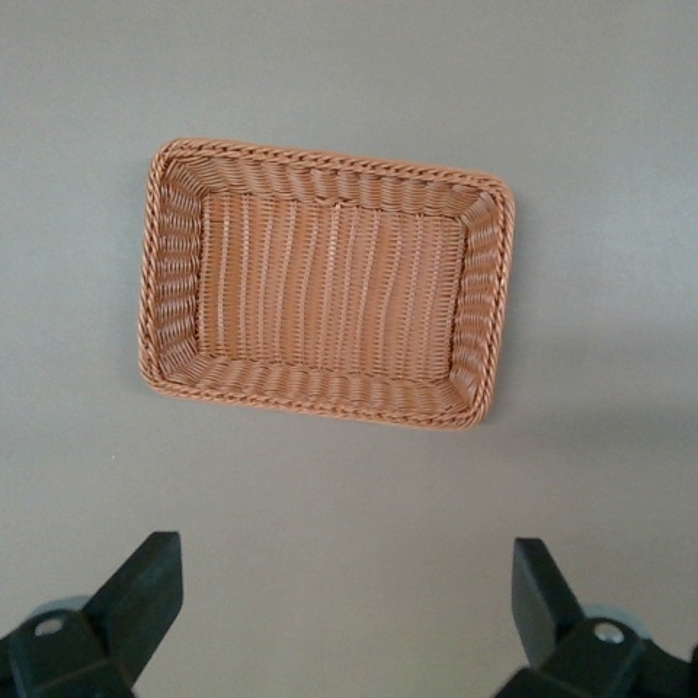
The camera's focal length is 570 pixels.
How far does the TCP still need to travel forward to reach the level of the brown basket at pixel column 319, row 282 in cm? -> 43.5
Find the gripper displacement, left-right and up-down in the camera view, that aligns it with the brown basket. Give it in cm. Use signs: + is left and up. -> +5.8, +10.0
